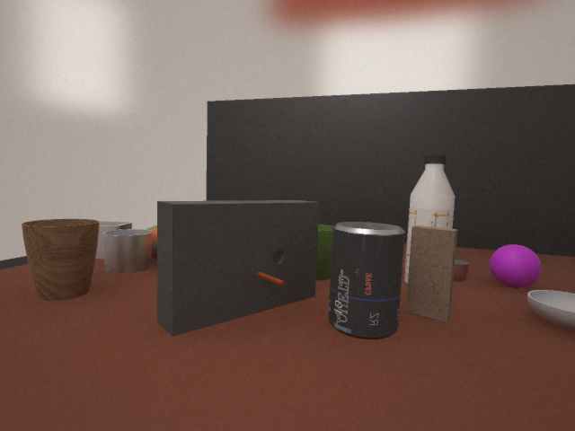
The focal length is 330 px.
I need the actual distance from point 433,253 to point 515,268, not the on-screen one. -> approx. 21.2 cm
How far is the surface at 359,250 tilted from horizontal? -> approx. 90 deg
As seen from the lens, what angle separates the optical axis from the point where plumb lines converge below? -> approx. 85 deg
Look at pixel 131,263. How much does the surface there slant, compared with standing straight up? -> approx. 3 deg
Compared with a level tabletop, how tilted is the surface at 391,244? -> approx. 90 deg
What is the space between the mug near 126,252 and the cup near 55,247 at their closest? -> approx. 6.0 cm
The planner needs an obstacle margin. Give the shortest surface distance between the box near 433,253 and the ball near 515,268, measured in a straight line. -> approx. 18.6 cm
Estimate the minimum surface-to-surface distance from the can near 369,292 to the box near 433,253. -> approx. 3.8 cm
